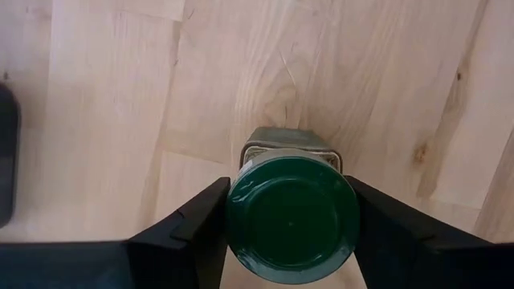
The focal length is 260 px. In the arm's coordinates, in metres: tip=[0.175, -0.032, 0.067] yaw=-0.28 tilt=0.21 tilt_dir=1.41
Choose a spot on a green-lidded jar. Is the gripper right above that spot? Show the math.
Green-lidded jar: at (293, 205)
Going straight down, the gripper lands at: (283, 192)
Error right in the image ≈ 0.002 m
Error up in the image ≈ 0.006 m (measured parallel to the ground, though from here the point appears below the landing spot)
Image right, in the arm's axes = (cos(yaw), sin(yaw)) = (cos(-0.28), sin(-0.28)) = (0.961, -0.276)
Image up, in the arm's axes = (-sin(yaw), cos(yaw)) = (0.276, 0.961)
Move = error right × image right + error up × image up = 0.002 × (0.961, -0.276) + 0.006 × (0.276, 0.961) = (0.004, 0.005) m
New position = tip + move = (0.175, -0.032) + (0.004, 0.005) = (0.179, -0.027) m
Distance to move = √(0.004² + 0.005²) = 0.006 m
Lined up (within 0.02 m)? 0.006 < 0.02, so yes
